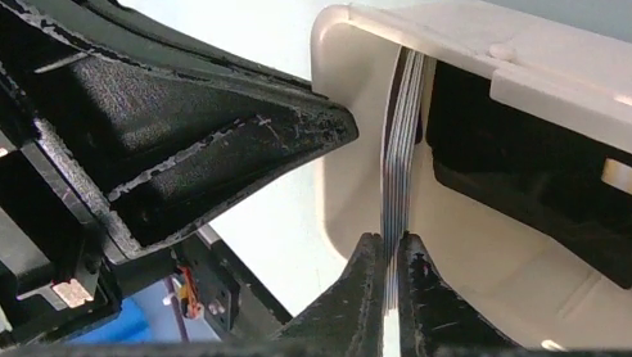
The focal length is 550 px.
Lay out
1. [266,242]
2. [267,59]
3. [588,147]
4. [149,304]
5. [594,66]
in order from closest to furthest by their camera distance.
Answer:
[594,66] < [588,147] < [267,59] < [266,242] < [149,304]

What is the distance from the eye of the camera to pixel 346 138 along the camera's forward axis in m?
0.189

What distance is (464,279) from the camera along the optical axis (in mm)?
190

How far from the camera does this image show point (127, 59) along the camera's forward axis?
0.156 meters

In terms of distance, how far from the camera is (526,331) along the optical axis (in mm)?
172

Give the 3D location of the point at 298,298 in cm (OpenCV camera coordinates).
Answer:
(-1.1, 8.4, 39.4)

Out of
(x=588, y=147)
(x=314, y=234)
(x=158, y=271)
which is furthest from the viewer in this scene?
(x=158, y=271)

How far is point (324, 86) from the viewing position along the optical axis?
185 millimetres

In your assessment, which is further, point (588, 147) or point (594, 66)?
point (588, 147)

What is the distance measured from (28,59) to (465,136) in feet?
0.434

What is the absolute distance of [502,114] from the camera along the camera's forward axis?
0.582ft

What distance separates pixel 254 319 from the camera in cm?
46.1

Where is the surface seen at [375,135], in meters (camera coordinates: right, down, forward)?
(0.022, -0.016, 0.199)

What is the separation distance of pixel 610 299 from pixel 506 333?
0.121ft

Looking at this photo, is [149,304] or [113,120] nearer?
[113,120]

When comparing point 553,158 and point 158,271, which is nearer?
point 553,158

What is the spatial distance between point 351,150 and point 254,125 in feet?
0.125

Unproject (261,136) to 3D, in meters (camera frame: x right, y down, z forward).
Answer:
(-0.017, -0.013, 0.183)

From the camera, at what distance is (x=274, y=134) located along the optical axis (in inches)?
7.20

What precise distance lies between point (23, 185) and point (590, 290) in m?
0.175

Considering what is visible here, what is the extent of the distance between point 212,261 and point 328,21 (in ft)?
1.123

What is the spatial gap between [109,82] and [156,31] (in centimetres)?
2.3

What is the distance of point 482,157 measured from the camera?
18.9 cm
